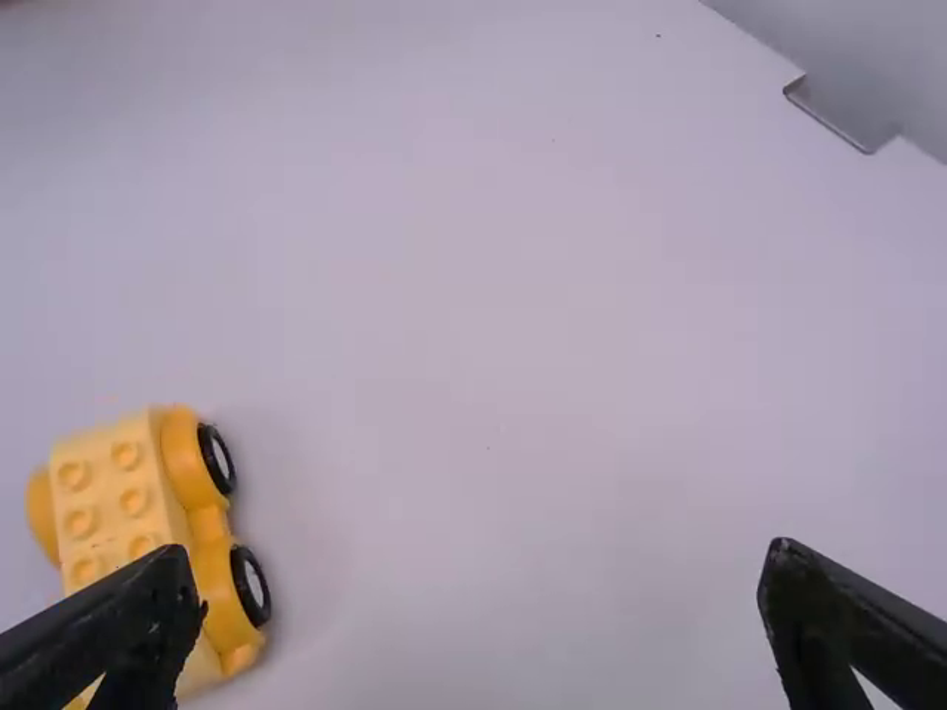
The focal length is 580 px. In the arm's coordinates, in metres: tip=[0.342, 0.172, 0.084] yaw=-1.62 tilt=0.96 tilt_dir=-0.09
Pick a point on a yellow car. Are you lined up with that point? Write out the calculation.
Yellow car: at (141, 531)
Going straight down, the gripper lands at: (462, 632)
Gap right in the picture: about -0.100 m
Gap up in the picture: about 0.025 m
Picture right, in the arm's axes = (cos(yaw), sin(yaw)) = (cos(-1.62), sin(-1.62)) = (-0.049, -0.999)
Picture up, in the arm's axes = (-sin(yaw), cos(yaw)) = (0.999, -0.049)
Move = gap right * picture right + gap up * picture up = -0.100 * (-0.049, -0.999) + 0.025 * (0.999, -0.049) = (0.030, 0.099) m
New position = tip + move = (0.342, 0.172) + (0.030, 0.099) = (0.372, 0.271) m
Distance to move = sqrt(0.030^2 + 0.099^2) = 0.103 m
Lined up (within 0.02 m)? 0.103 >= 0.02, so no
